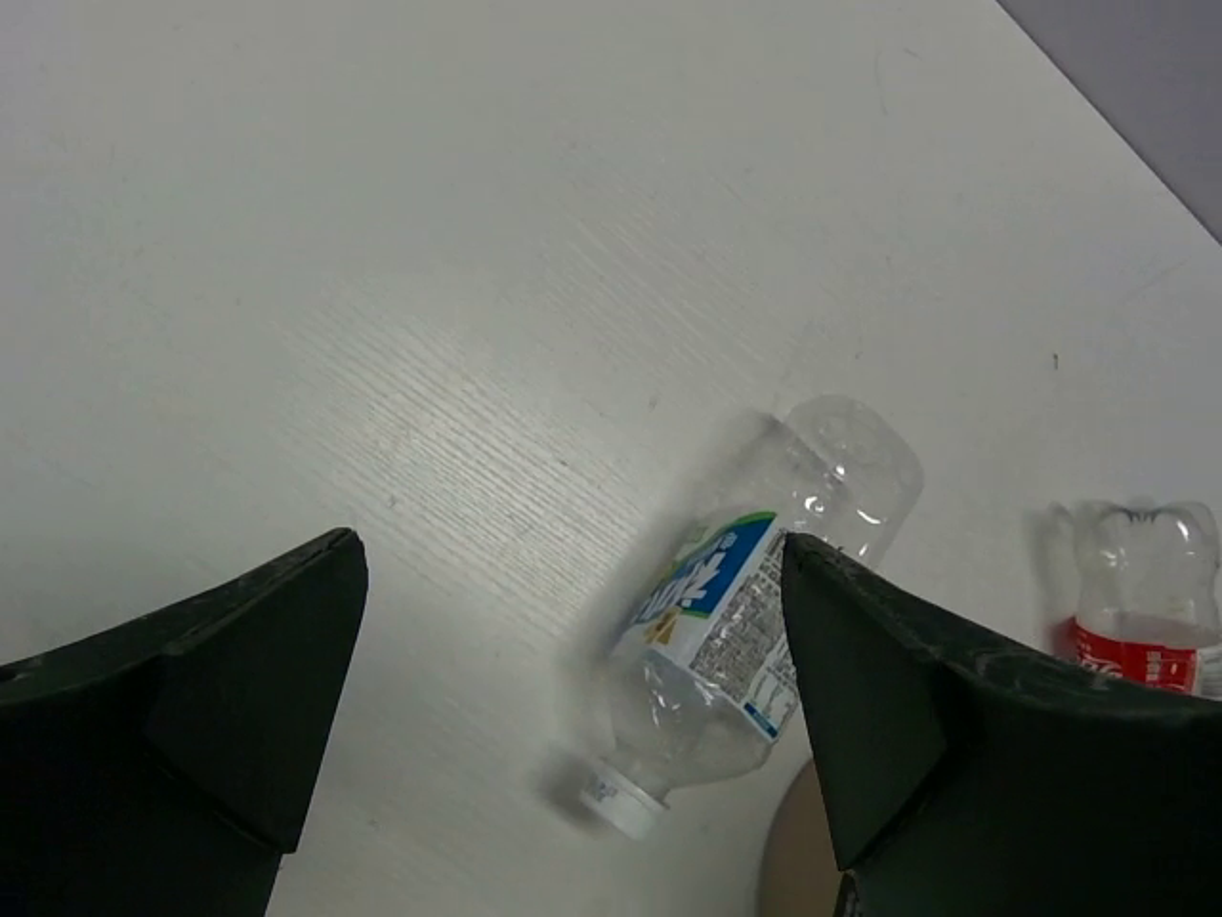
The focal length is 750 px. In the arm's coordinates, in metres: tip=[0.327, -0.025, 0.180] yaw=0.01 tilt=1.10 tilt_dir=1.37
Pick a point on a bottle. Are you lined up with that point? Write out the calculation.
Bottle: pixel (701, 688)
Where the gripper would land if it went straight down: (430, 574)
Gap right in the image ≈ 0.089 m
Gap up in the image ≈ -0.042 m
Image right, in the arm's axes = (cos(yaw), sin(yaw)) = (cos(0.01), sin(0.01)) = (1.000, 0.010)
Image up, in the arm's axes = (-sin(yaw), cos(yaw)) = (-0.010, 1.000)
Move = gap right · image right + gap up · image up = 0.089 · (1.000, 0.010) + (-0.042) · (-0.010, 1.000) = (0.089, -0.041) m
New position = tip + move = (0.327, -0.025) + (0.089, -0.041) = (0.416, -0.066) m
Distance to move = √(0.089² + (-0.041)²) = 0.098 m
Lined up (within 0.02 m)? 0.098 ≥ 0.02, so no
